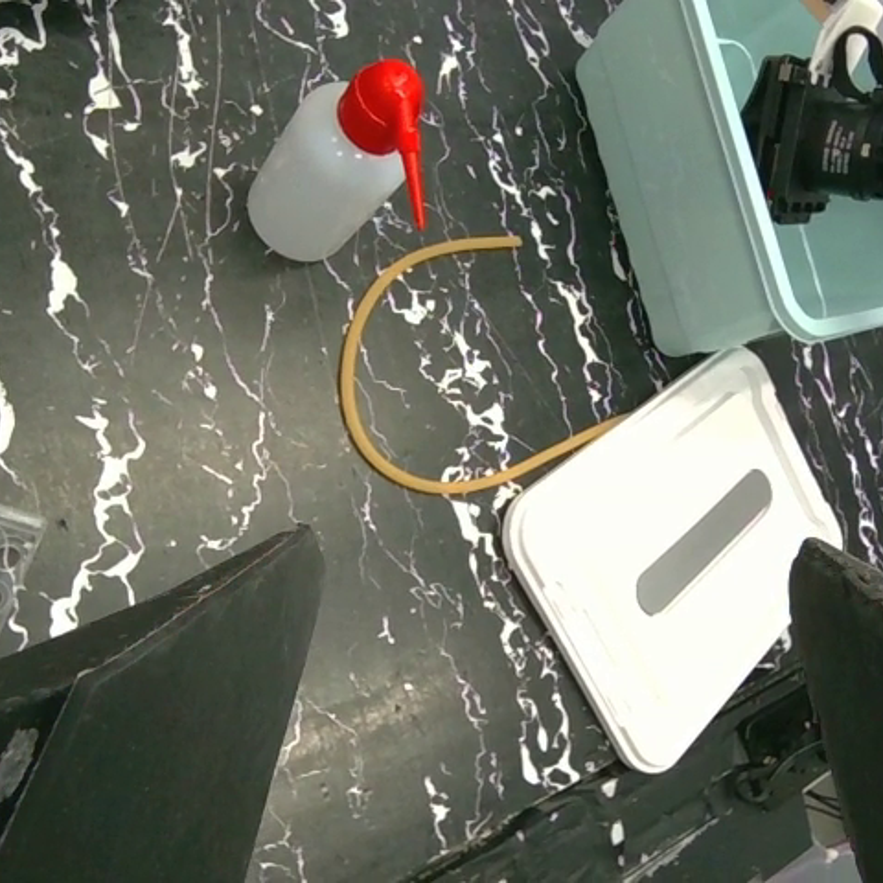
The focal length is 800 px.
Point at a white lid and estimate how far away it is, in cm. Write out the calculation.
Location: (659, 528)
Edges: (615, 429), (754, 667)
Apparent span = √((754 − 615)² + (667 − 429)²) = 276 px
Physical span ≈ 20.9 cm
Depth = focal length × physical span / apparent span = 800 × 20.9 / 276 = 60.6 cm
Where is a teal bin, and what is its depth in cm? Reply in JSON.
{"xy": [745, 276], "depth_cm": 51.9}
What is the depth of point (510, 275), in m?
0.550
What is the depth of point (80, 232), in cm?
39.7
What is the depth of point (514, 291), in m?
0.548
